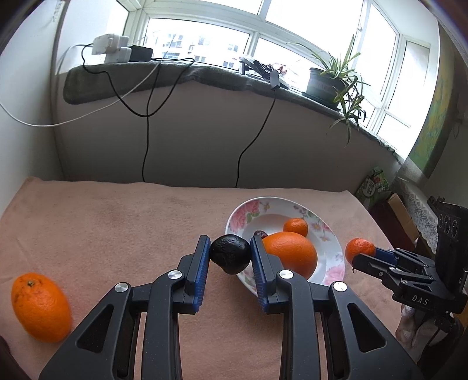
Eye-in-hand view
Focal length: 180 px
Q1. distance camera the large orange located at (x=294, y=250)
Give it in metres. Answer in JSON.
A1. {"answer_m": 0.169}

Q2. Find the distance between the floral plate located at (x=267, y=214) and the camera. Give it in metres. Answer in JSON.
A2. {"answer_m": 0.272}

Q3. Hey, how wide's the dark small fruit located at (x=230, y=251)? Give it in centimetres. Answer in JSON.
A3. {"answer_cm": 2.8}

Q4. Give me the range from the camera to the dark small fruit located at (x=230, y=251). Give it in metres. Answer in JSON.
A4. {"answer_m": 0.110}

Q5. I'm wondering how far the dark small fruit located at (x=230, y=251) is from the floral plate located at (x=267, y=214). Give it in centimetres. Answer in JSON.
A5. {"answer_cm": 17.2}

